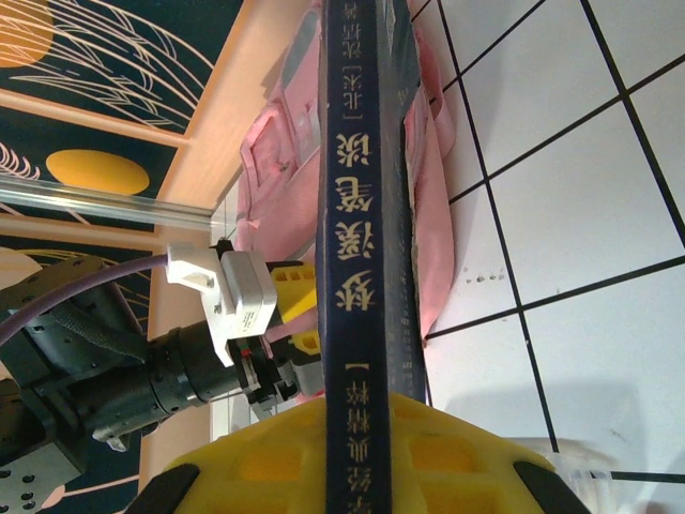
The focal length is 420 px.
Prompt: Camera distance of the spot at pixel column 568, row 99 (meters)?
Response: 0.268 m

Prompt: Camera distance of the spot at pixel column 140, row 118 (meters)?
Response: 0.700 m

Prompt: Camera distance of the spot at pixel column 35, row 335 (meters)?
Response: 0.240 m

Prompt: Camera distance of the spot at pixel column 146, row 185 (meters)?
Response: 0.892 m

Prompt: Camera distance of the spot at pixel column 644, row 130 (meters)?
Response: 0.230 m

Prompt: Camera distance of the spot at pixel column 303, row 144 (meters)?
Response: 0.466 m

